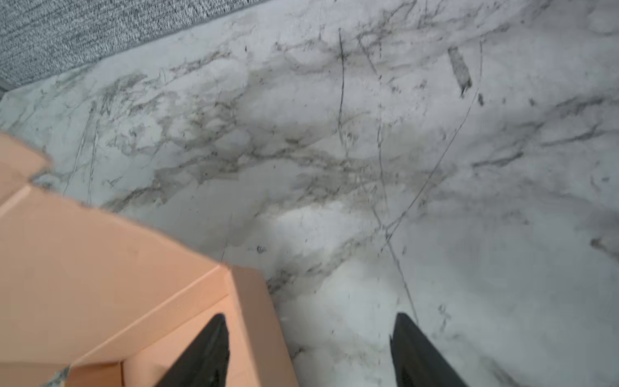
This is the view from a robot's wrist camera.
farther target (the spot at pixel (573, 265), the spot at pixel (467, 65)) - The spot at pixel (467, 65)
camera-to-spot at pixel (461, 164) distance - 188mm
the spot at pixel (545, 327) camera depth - 151mm
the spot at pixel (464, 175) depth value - 185mm
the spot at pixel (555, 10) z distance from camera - 194mm
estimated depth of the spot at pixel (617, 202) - 154mm
